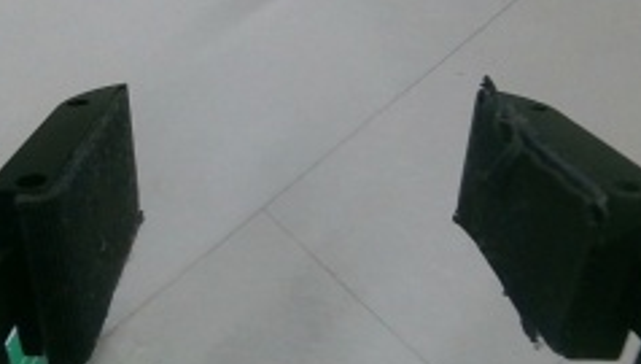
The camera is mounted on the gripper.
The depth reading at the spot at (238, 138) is 19.7 centimetres.
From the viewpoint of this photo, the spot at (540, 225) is 9.2 centimetres away.
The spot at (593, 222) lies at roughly 8.1 centimetres from the camera.
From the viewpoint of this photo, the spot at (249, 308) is 16.6 centimetres away.
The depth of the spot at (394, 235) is 18.5 centimetres.
